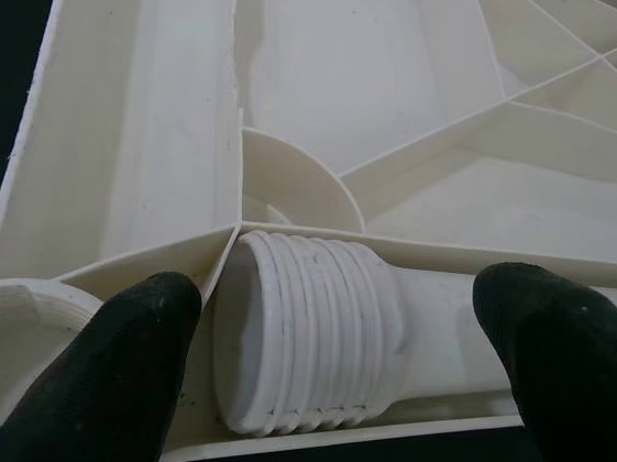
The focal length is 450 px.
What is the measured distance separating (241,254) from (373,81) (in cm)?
13.9

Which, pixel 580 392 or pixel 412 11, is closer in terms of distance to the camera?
pixel 580 392

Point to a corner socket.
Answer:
[10, 329]

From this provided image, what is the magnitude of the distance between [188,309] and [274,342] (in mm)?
20

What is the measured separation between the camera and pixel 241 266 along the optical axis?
0.114 meters

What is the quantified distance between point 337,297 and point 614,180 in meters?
0.209

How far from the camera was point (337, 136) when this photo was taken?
19.9cm

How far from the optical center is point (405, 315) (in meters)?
0.114

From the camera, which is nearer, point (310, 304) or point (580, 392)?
point (580, 392)

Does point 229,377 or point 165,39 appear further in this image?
point 165,39

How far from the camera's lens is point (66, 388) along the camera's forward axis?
0.197 ft

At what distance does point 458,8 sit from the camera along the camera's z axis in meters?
0.226

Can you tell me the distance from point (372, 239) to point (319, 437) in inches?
2.18

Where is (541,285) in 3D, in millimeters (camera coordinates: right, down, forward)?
(42, 10, 81)

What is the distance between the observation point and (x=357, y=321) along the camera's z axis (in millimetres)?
106

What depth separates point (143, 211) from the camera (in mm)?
160

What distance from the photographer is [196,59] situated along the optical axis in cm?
19.3

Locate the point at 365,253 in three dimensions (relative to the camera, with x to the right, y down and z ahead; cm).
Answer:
(1.5, 0.6, 12.2)
